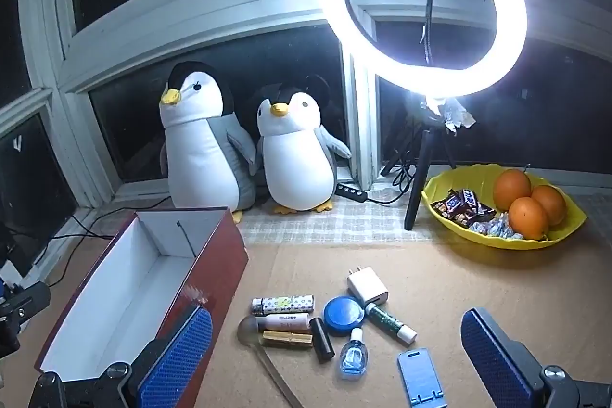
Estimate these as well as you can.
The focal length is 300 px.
### Compared to 3 inches, is the white charger wider? True or false?
false

### Determine whether the blue round lid or the small blue bottle is closer to the camera. Answer in a sentence.
The small blue bottle is closer to the camera.

### how far away is the white charger @ [364, 284] from the grey spoon @ [249, 327]
In inches, please. Answer in a sentence.
It comes to 6 inches.

